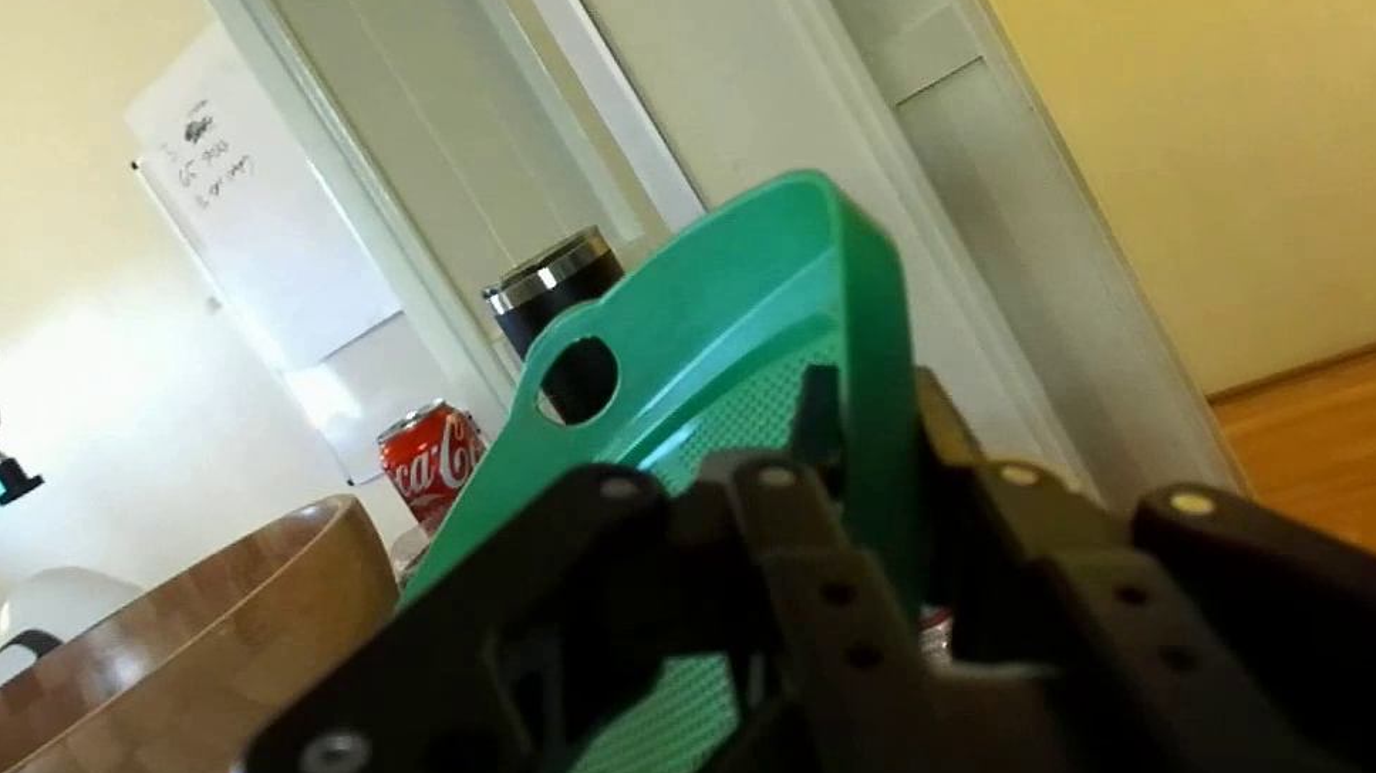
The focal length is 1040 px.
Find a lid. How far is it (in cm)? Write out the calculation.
Location: (533, 277)
Opposite edges: (488, 303), (603, 238)
Size in pixels = sqrt((603 - 488)**2 + (303 - 238)**2) = 132 px
Actual size ~ 8.2 cm
Depth = focal length * actual size / size in pixels = 1040 * 8.2 / 132 = 64.6 cm
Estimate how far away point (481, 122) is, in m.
0.797
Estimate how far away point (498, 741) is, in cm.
8.6
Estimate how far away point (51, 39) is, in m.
2.132
